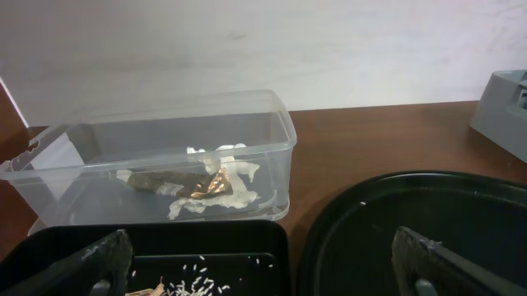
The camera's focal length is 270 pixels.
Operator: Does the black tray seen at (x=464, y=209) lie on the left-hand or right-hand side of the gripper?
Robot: Right
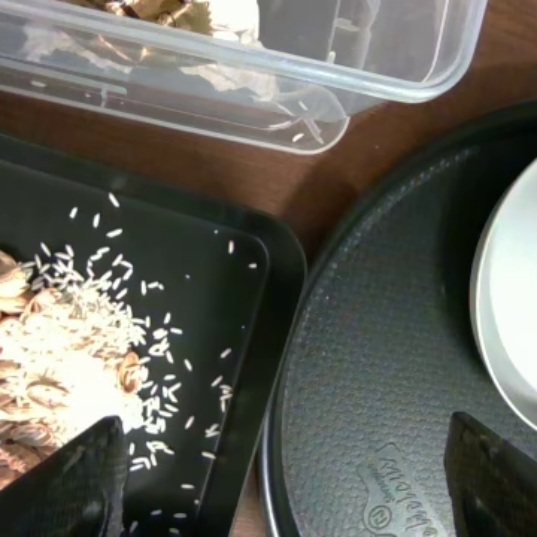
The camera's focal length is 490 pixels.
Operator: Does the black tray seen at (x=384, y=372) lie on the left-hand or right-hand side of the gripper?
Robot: Right
